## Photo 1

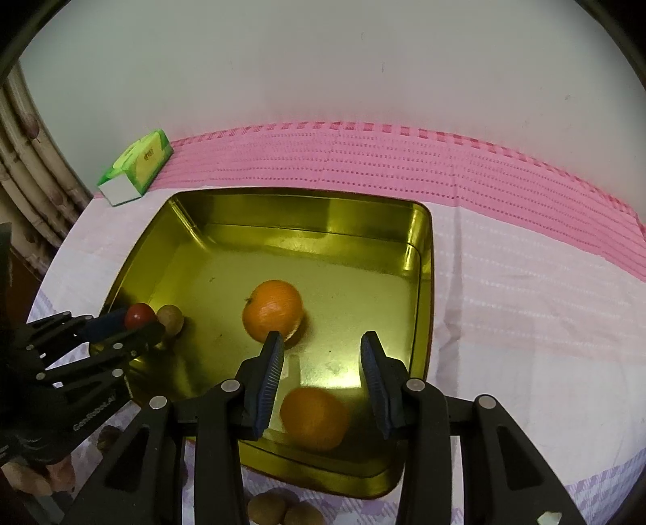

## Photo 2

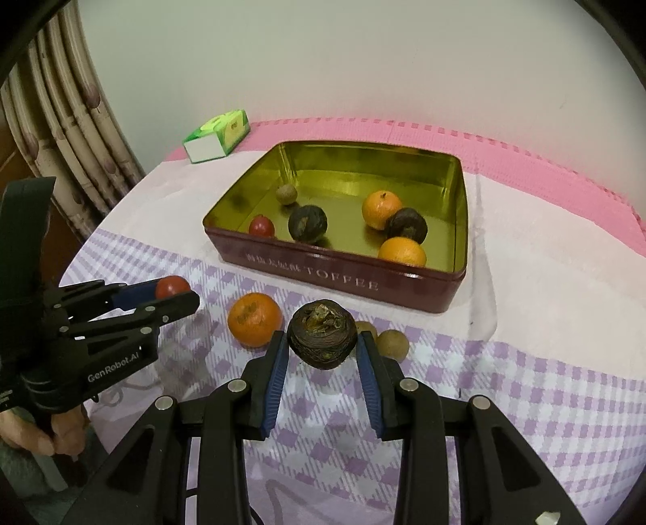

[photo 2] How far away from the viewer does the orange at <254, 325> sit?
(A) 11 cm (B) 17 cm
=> (B) 17 cm
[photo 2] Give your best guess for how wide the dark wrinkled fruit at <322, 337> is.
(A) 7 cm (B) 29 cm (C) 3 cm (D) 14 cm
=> (C) 3 cm
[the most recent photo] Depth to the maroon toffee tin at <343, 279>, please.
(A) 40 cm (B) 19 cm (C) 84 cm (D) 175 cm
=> (B) 19 cm
